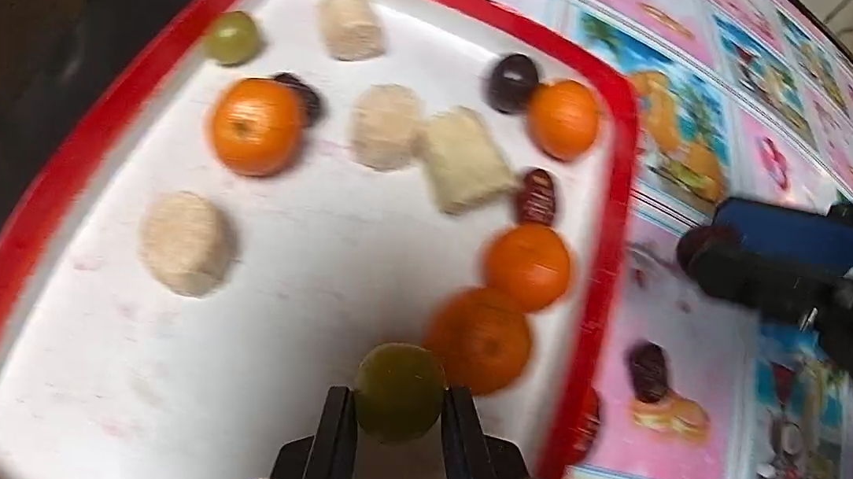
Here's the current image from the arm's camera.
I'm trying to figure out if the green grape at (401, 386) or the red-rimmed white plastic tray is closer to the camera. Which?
The green grape

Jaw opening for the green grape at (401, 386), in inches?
Around 0.9 inches

